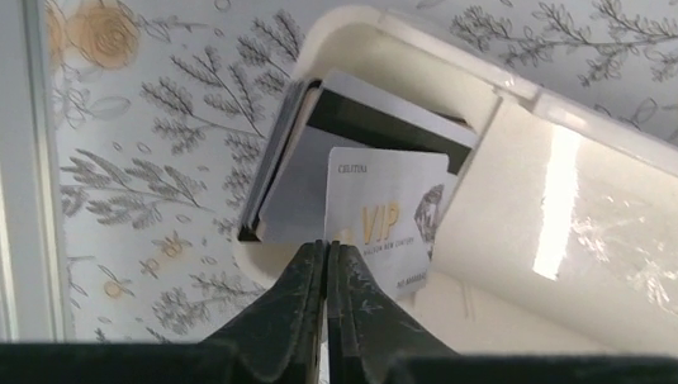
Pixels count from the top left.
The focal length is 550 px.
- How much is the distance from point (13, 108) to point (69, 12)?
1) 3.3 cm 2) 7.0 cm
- 2) 7.0 cm
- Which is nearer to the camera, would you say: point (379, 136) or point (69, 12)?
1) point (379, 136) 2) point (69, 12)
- 1) point (379, 136)
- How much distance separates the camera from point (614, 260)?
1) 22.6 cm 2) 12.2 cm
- 1) 22.6 cm
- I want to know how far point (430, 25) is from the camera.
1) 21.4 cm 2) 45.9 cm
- 1) 21.4 cm
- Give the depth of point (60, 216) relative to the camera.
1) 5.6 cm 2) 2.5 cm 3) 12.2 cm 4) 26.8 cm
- 4) 26.8 cm
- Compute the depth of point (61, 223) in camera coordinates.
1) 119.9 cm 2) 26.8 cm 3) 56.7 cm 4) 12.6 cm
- 2) 26.8 cm
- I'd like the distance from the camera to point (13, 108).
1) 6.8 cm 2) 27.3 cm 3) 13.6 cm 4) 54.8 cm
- 2) 27.3 cm
